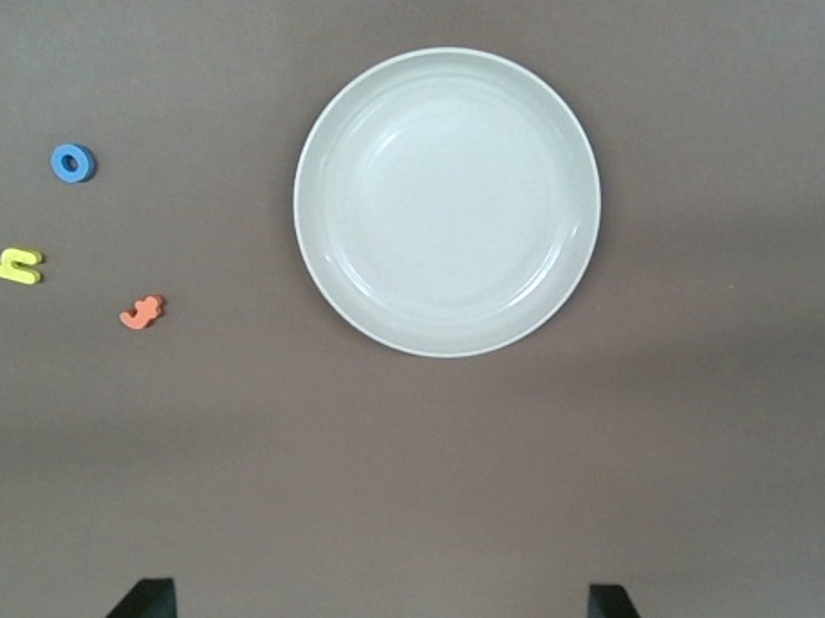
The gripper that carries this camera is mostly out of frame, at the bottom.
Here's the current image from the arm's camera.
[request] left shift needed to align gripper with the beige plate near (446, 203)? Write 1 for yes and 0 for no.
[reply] 0
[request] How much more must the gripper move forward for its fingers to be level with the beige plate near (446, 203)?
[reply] 32 cm more.
